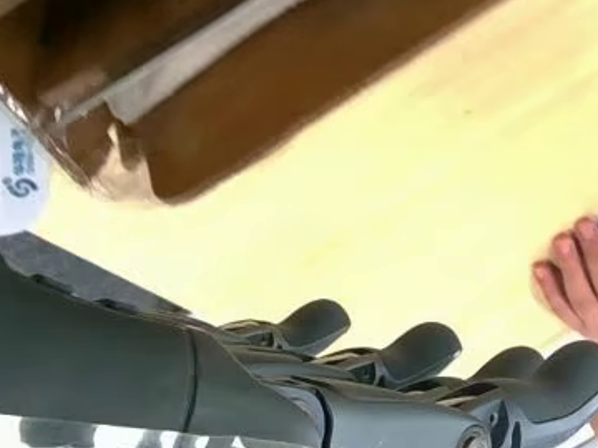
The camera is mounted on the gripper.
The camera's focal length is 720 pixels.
**What depth would a depth sensor at the camera report for the point at x=381, y=218? Answer in a sentence.**
The point at x=381, y=218 appears at a camera distance of 438 mm.

**depth of the point at x=25, y=50
Answer in a sentence.**
The depth of the point at x=25, y=50 is 197 mm.

**Range to the point at x=434, y=92? Answer in a sentence.**
The point at x=434, y=92 sits 378 mm from the camera.

**Estimate how far the point at x=17, y=183 lies from the point at x=75, y=35 in the physical scene. Answer in a sentence.**
From the point at x=75, y=35 to the point at x=17, y=183 it is 133 mm.

